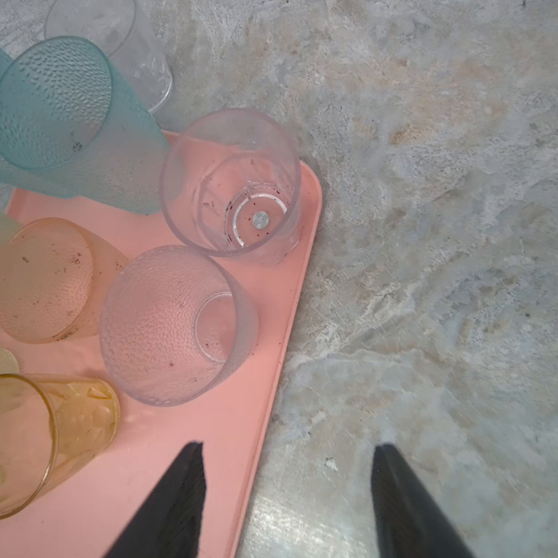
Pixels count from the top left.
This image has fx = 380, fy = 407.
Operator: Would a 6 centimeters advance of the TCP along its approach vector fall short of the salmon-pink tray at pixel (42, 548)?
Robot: Yes
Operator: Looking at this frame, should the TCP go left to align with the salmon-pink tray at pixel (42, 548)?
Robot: Yes
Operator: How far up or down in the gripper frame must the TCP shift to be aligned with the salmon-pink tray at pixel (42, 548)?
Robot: Down 22.7 centimeters
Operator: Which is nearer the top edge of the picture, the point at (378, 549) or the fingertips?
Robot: The fingertips
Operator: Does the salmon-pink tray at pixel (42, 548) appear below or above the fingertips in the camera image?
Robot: Below
